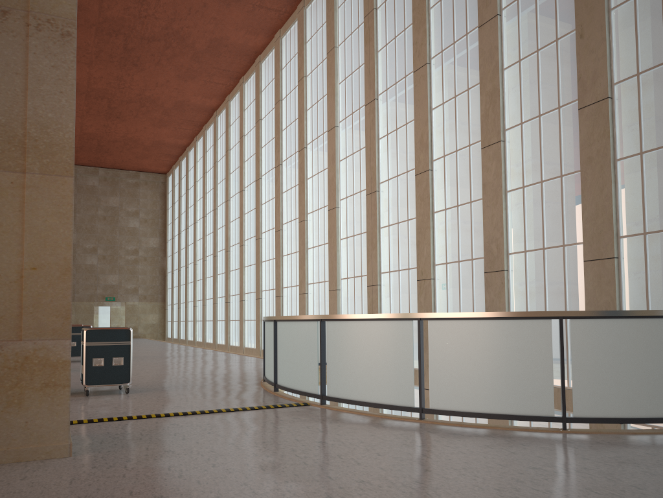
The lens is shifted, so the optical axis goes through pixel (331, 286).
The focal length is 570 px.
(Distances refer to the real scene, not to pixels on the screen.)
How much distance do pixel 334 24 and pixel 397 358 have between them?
1965 centimetres

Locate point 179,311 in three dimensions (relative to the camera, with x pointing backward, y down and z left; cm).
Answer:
(-5363, 233, 1421)

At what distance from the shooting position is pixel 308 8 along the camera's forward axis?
27770 mm

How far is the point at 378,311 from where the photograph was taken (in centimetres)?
2108

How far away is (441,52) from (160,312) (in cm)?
4818

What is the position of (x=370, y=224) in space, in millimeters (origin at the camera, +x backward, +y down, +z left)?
(-21728, -2370, -1461)

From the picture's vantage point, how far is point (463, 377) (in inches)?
356

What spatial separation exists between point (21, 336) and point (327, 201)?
18957 mm

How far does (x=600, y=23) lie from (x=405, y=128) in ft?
26.2

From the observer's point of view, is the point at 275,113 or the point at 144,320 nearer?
the point at 275,113

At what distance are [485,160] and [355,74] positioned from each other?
9560 millimetres

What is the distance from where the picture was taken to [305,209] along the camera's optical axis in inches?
1077

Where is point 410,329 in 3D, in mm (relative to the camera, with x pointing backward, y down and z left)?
(-9616, 712, -1331)

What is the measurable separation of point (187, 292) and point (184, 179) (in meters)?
10.9

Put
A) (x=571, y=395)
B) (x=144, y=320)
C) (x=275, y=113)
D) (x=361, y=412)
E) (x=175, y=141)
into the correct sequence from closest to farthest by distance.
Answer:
(x=361, y=412), (x=571, y=395), (x=275, y=113), (x=175, y=141), (x=144, y=320)

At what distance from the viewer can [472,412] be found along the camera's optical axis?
893cm

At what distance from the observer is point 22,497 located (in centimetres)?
550

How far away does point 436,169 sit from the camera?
18263 millimetres

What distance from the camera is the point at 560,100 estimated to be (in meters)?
13.8

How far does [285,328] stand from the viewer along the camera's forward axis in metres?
12.7

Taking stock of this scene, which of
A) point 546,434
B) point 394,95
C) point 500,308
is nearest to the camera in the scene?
point 546,434

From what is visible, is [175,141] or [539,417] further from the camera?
[175,141]
